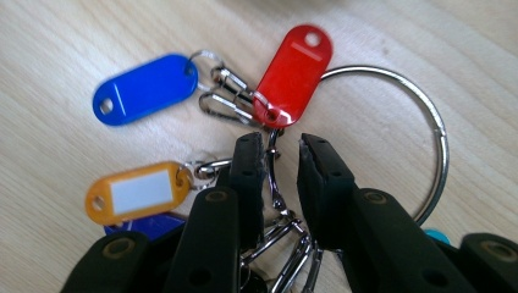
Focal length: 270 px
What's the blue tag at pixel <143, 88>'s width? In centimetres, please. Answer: Close to 2.0 centimetres.
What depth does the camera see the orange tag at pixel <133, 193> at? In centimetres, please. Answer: Close to 12.0 centimetres.
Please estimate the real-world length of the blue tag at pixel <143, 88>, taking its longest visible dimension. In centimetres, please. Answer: It measures roughly 4.7 centimetres.
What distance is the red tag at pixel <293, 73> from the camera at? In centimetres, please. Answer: It's 11.2 centimetres away.
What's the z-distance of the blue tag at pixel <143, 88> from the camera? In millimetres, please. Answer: Estimated at 113 millimetres.
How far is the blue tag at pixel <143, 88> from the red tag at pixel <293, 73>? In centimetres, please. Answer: Somewhere around 6.4 centimetres.
